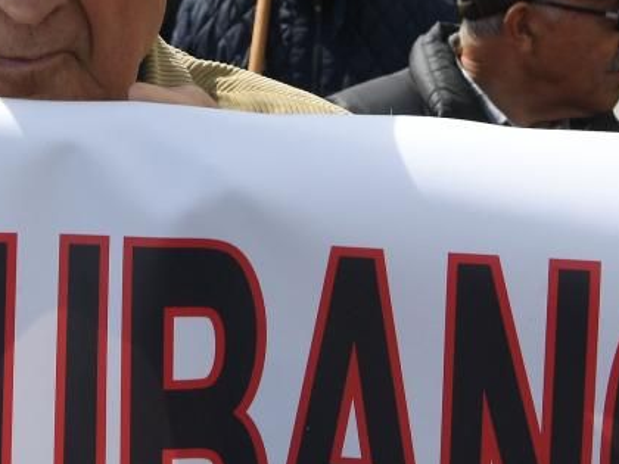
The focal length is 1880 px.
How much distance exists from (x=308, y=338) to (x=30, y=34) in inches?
16.8

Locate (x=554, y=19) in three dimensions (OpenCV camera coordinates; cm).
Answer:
(54, -46, 408)

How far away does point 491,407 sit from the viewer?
1781mm

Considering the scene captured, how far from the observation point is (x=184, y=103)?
2.01 meters

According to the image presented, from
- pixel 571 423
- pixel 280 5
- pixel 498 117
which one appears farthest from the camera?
pixel 280 5

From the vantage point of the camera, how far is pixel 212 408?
5.89 ft

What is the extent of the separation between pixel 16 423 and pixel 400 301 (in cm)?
38

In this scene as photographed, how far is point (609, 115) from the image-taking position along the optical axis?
4.27 metres

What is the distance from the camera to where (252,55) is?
5.29m

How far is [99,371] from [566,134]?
0.51 meters

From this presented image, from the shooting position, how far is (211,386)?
1796 millimetres

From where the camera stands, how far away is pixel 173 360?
5.90 ft

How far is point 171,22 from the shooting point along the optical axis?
603 cm

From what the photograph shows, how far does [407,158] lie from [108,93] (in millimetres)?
341

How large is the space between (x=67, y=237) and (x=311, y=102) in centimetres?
57

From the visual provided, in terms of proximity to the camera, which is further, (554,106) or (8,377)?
(554,106)

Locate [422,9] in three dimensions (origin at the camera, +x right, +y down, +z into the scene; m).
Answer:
(0.32, -0.63, 5.31)

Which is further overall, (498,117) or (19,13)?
(498,117)

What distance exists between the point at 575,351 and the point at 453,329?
0.38 ft

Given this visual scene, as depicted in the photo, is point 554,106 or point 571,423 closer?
point 571,423

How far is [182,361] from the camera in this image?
1.80 m

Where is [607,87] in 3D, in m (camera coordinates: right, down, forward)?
(0.66, -0.32, 4.17)

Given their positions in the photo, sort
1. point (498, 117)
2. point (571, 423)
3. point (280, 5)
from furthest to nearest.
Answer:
point (280, 5) > point (498, 117) > point (571, 423)
